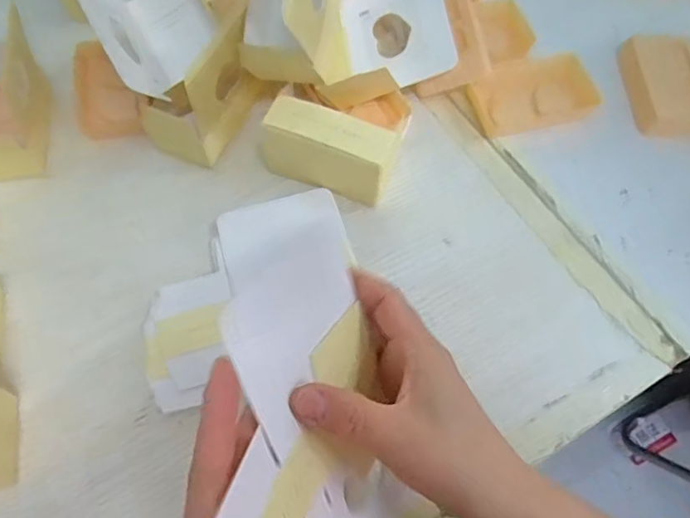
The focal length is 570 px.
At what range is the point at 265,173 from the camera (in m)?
0.464

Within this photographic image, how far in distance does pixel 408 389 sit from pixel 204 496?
0.105 m

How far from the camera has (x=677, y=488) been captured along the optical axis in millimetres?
1051

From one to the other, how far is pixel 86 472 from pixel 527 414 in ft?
0.974

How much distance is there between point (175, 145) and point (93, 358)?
18.1cm

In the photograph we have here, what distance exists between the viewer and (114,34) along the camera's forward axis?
1.300 ft

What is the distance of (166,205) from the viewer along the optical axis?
1.498 ft

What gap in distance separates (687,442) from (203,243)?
1025mm

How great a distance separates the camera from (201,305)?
1.363 ft

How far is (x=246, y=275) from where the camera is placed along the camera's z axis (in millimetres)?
424

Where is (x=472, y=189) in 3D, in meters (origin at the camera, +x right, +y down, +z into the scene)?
(0.105, -0.057, 0.473)

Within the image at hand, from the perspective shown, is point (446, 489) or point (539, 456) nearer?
point (446, 489)

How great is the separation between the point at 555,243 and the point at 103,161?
0.378m

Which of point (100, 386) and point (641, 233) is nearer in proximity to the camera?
point (100, 386)

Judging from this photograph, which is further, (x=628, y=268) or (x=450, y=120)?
(x=450, y=120)

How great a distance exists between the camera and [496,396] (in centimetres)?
40.2

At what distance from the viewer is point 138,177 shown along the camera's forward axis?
1.536ft

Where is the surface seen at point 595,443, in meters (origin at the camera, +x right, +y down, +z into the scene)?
(0.475, 0.351, 1.101)

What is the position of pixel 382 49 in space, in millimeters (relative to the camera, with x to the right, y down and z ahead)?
(32, -182, 493)

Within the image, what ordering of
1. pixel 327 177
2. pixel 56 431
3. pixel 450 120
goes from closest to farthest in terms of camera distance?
pixel 56 431 → pixel 327 177 → pixel 450 120

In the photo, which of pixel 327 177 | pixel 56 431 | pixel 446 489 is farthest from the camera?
pixel 327 177

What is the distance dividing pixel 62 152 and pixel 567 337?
1.417 ft

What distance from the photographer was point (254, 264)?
16.76 inches
